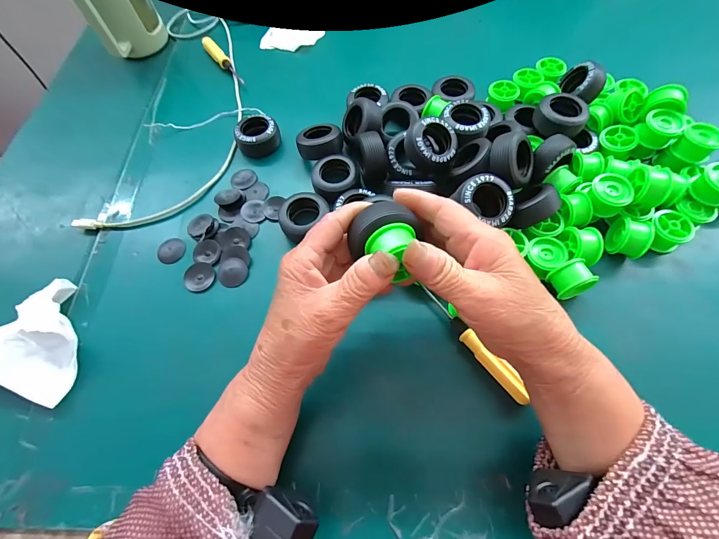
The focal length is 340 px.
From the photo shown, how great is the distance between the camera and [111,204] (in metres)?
0.368

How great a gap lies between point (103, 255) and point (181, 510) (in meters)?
0.265

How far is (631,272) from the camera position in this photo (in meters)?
0.307

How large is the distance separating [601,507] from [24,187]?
0.582 metres

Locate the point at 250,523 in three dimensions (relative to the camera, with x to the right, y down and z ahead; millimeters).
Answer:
(-58, 136, 182)

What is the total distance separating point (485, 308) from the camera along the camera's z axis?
181 millimetres

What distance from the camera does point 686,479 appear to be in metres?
0.169

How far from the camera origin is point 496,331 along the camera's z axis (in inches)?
7.20

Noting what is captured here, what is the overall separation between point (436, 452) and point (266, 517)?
146 millimetres

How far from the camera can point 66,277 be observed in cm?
31.9

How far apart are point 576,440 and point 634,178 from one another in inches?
9.33

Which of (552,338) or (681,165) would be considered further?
(681,165)

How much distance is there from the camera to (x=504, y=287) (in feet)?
0.600

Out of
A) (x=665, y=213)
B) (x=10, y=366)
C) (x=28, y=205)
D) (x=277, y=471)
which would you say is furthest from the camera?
(x=28, y=205)

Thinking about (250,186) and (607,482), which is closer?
(607,482)

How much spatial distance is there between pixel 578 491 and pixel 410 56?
21.90 inches

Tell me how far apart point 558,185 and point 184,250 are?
36.6 cm

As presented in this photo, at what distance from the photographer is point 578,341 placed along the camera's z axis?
0.607ft

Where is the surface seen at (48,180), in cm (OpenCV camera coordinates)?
(-35.4, -10.1, 38.6)

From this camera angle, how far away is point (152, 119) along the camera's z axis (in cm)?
41.9

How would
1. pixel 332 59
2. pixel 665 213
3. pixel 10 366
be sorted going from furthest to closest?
pixel 332 59, pixel 665 213, pixel 10 366

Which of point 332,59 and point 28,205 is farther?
point 332,59

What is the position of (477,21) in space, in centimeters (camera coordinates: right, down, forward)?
(17.7, -37.2, 51.0)
